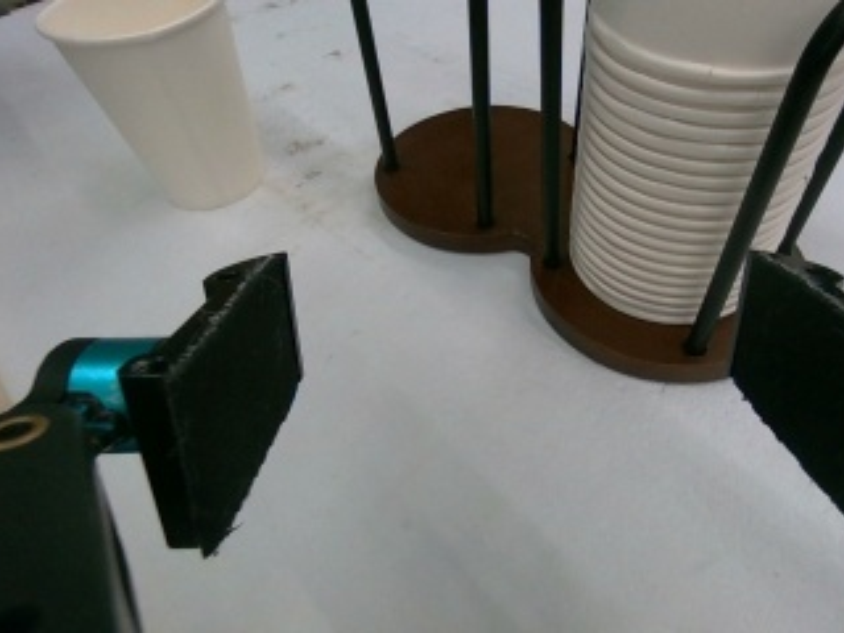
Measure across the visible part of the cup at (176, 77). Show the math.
True size ≈ 6.5 cm
Opposite edges: (114, 125), (232, 35)
Apparent size = √((232 − 114)² + (125 − 35)²) = 148 px
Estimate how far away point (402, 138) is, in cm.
30.0
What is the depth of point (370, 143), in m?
0.320
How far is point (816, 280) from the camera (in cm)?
9.0
